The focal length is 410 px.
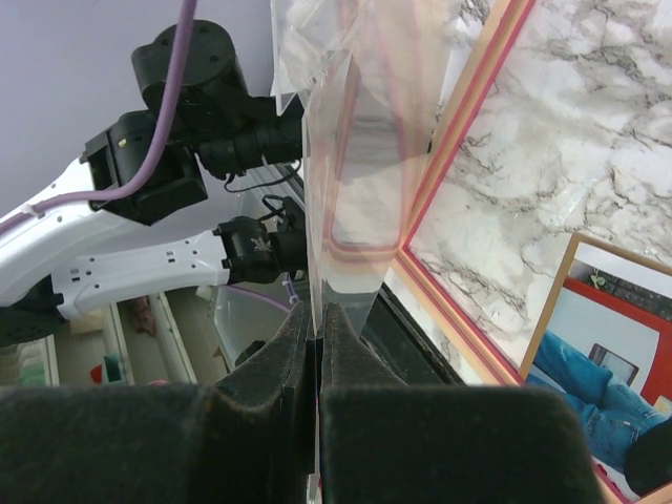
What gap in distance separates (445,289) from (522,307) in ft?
0.284

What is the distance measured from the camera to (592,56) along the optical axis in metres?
0.292

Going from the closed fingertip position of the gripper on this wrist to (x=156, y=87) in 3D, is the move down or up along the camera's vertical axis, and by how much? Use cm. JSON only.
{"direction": "up", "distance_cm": 12.8}

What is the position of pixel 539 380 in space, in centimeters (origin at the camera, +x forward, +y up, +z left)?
(35.1, -10.9, -17.2)

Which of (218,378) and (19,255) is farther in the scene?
(218,378)

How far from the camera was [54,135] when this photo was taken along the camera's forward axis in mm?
624

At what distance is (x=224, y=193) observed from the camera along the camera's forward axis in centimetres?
85.4

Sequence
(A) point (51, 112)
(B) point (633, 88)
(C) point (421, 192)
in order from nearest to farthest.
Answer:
(B) point (633, 88), (C) point (421, 192), (A) point (51, 112)

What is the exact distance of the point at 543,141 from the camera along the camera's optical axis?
0.329m

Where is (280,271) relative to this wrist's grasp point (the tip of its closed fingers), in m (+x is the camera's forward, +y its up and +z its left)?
(0.446, -0.005, 0.077)

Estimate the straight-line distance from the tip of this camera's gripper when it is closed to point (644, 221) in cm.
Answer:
25.6

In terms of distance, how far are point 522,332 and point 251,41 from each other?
600 mm

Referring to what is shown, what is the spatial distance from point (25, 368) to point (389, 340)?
239.9 centimetres

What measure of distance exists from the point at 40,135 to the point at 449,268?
626mm

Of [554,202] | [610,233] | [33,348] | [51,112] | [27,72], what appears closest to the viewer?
[610,233]

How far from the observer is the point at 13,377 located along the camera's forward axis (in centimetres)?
211.7

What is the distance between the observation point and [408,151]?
0.402 metres

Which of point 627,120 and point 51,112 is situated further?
point 51,112

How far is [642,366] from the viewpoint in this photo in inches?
11.28

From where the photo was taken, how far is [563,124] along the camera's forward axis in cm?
31.4

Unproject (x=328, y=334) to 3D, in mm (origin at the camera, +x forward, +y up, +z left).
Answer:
(106, -21, 3)

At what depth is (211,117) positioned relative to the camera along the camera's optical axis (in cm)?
29.9

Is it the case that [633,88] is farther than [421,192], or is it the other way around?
[421,192]

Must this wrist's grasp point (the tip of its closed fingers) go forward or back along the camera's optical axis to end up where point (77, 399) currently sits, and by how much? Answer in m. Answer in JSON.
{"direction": "back", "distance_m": 0.116}

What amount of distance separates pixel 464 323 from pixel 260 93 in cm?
55.0

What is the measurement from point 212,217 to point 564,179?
71.8cm

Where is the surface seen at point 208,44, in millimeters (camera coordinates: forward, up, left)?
(274, 140, 87)
